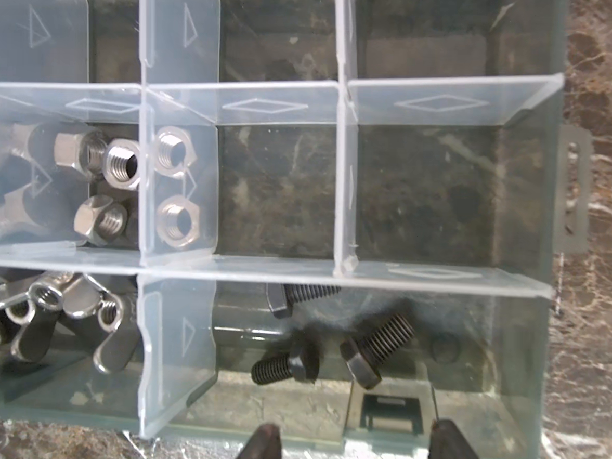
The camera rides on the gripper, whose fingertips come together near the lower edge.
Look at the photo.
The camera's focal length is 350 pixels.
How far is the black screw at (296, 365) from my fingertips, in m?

0.075 metres

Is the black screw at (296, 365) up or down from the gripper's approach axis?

Down

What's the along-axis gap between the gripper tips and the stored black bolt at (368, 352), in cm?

6.3 centimetres

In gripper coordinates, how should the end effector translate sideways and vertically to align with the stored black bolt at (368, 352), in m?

Right: 0.005 metres, then down: 0.028 metres

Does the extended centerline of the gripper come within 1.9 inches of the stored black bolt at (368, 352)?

Yes

